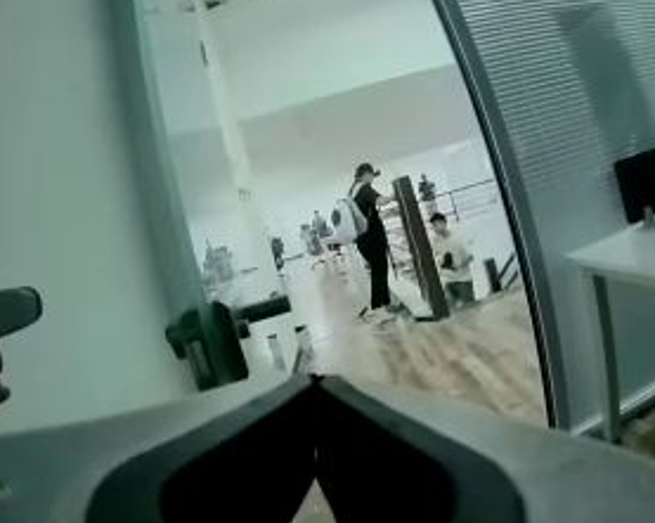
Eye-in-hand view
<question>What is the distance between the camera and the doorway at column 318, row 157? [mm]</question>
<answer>I'd say 3114 mm.</answer>
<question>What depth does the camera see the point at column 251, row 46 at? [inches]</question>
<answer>I'd say 112.5 in.</answer>
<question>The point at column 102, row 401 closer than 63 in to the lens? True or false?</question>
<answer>true</answer>
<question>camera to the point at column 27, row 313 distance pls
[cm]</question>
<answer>Close to 19.3 cm.</answer>
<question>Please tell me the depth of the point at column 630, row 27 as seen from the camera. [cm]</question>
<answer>Somewhere near 100.4 cm.</answer>
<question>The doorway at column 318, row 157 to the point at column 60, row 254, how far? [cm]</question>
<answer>Somewhere around 262.7 cm.</answer>
